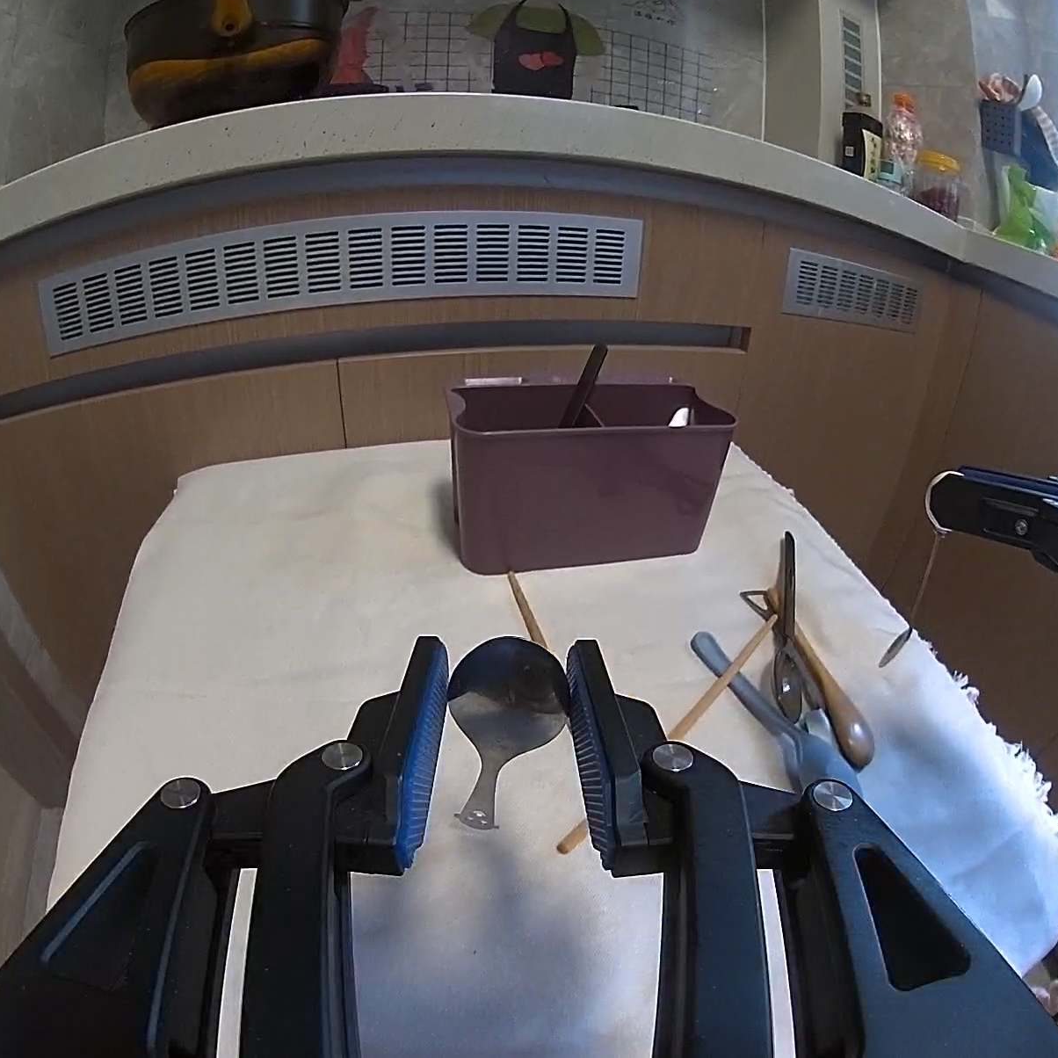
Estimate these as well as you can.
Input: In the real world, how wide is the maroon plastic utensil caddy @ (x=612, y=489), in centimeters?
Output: 11.2
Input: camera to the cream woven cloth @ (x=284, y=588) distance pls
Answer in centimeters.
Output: 33.7
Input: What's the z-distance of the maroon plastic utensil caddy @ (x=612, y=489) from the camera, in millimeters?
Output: 335
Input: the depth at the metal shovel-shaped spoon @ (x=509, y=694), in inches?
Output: 4.5
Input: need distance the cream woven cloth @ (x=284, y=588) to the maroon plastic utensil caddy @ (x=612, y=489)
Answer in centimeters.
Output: 22.4
